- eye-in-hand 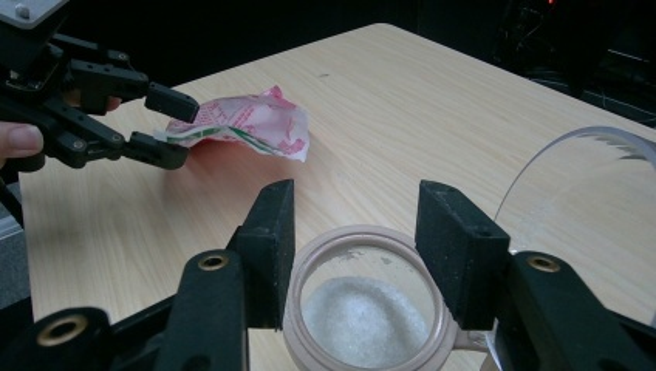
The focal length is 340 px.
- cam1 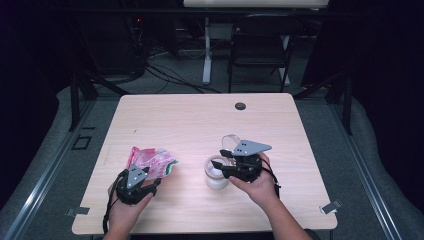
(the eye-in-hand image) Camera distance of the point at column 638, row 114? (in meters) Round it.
Roughly 1.47 m from the viewpoint.
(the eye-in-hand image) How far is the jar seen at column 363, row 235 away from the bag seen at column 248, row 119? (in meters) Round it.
approx 0.20 m
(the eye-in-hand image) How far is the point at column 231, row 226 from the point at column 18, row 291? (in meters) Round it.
About 1.13 m.
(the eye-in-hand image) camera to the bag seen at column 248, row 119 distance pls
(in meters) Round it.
I'd say 0.33 m.
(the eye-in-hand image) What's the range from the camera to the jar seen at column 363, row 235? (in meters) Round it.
Close to 0.17 m.
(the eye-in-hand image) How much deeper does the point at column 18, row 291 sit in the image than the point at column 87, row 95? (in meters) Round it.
Something like 0.75 m.
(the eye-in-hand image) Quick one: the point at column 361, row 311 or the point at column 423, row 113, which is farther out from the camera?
Farther: the point at column 423, row 113
